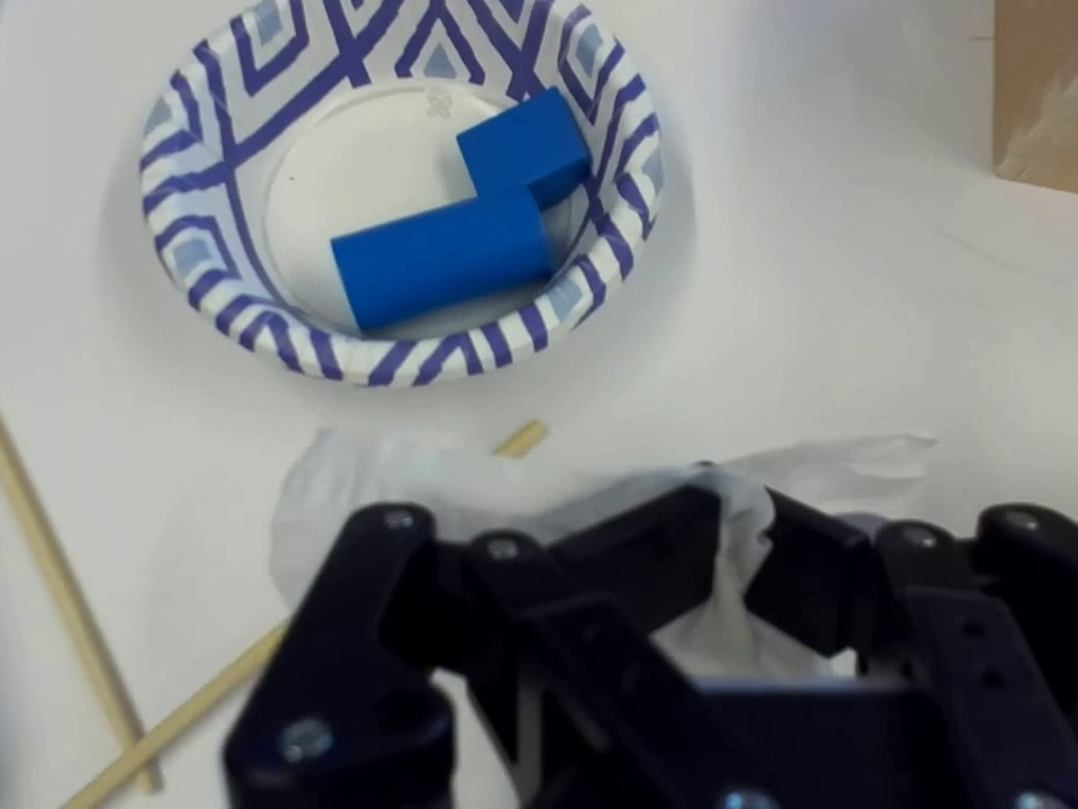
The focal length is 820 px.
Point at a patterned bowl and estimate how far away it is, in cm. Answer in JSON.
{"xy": [334, 85], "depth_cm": 28.3}
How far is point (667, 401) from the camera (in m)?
0.253
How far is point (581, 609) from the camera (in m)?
0.104
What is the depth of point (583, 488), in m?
0.157
